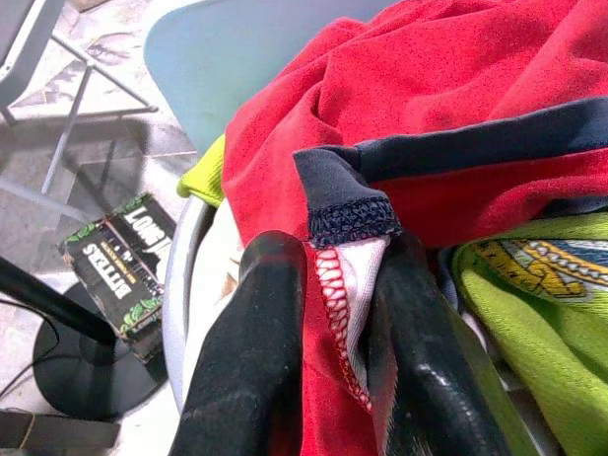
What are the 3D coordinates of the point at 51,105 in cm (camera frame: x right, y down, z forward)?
(-67.4, -32.8, 105.5)

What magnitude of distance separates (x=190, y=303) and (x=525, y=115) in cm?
15.2

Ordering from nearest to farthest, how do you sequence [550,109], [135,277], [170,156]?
1. [550,109]
2. [135,277]
3. [170,156]

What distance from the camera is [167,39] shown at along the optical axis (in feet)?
0.834

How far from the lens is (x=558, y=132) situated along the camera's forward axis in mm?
103

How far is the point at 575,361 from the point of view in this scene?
10.9 cm

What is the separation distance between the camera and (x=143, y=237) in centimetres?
69.6

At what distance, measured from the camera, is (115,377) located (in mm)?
727

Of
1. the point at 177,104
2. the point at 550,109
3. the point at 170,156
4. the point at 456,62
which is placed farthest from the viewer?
the point at 170,156

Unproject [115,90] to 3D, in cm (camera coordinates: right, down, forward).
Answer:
(-50.0, -36.5, 105.2)

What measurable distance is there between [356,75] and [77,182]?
0.954 metres

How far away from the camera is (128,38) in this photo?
44.62 inches

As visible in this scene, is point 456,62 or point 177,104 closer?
point 456,62

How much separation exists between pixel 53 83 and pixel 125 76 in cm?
22.2

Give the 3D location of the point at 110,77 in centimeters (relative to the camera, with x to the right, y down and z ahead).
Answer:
(-45.3, -35.3, 92.9)

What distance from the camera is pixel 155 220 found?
0.710m

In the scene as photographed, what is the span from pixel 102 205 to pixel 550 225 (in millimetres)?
947

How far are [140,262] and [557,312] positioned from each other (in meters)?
0.667

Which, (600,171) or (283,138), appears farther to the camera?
(283,138)

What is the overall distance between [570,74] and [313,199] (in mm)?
90

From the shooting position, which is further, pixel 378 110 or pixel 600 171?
pixel 378 110

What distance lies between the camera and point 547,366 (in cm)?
10.8

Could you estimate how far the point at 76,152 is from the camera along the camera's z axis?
3.199 feet
